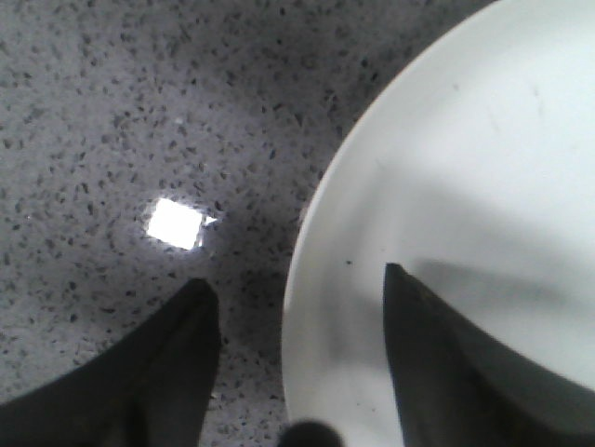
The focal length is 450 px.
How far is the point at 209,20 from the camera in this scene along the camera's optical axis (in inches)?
4.93

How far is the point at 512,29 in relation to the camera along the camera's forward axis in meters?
0.11

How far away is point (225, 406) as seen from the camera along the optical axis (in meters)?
0.14

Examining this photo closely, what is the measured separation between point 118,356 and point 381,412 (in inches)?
3.20

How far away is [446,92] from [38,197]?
11.6 cm

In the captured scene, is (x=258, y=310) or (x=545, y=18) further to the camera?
(x=258, y=310)

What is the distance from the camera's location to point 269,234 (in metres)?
0.13

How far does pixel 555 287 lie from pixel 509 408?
7.8cm

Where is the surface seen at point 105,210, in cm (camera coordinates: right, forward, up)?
(-5.5, 13.1, -0.2)

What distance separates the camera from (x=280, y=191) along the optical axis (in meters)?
0.13

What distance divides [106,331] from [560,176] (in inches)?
5.29

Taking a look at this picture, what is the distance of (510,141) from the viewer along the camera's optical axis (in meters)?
0.12

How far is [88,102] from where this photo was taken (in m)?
0.13

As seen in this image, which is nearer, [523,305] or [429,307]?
[429,307]

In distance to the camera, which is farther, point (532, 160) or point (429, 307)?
point (532, 160)

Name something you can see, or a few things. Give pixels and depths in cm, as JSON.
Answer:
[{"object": "white plate", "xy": [465, 186], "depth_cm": 12.5}]

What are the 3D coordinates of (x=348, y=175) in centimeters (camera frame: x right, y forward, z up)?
(1.3, 12.1, 0.7)

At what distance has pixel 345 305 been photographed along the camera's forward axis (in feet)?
0.42
